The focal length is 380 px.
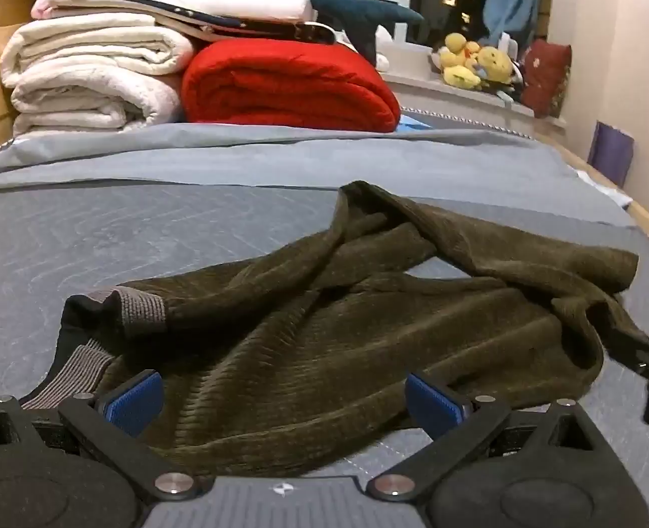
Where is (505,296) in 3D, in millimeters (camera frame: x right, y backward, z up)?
(250, -479, -42)

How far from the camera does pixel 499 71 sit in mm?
1434

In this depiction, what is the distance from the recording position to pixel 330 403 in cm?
33.1

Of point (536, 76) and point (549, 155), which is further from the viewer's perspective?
point (536, 76)

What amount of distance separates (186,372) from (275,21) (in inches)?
37.90

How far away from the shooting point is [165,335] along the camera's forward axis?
0.324 m

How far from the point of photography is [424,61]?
198.6cm

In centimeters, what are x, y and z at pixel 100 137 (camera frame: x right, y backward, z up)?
(-54.6, -78.8, 32.4)

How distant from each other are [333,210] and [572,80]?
155.1 cm

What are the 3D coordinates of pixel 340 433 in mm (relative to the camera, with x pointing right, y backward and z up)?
(15, -288, -137)

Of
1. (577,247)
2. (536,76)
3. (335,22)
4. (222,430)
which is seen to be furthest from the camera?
(536,76)

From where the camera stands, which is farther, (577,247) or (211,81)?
(211,81)

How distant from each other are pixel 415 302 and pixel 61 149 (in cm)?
88.1

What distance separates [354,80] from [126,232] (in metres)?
0.686

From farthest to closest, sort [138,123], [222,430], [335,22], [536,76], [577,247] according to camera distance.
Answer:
[536,76]
[335,22]
[138,123]
[577,247]
[222,430]

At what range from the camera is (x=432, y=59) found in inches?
77.14

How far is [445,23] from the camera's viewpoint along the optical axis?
6.506ft

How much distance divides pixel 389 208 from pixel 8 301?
1.929 feet

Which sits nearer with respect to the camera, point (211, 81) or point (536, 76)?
point (211, 81)

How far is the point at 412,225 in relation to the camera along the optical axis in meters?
0.575

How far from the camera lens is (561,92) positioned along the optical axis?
1380 millimetres

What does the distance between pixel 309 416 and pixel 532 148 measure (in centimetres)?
129.5

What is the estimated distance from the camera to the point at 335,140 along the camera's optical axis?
0.941 m
